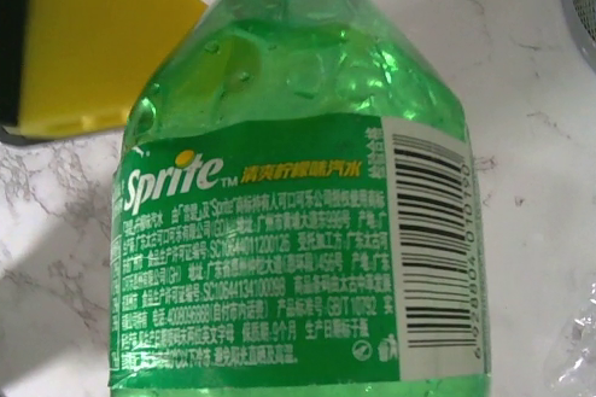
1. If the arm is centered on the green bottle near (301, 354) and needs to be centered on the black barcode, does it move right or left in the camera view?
Right.
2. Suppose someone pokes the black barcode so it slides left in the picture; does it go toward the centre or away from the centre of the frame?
Toward the centre.
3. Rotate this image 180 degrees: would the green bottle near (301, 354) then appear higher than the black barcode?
Yes.
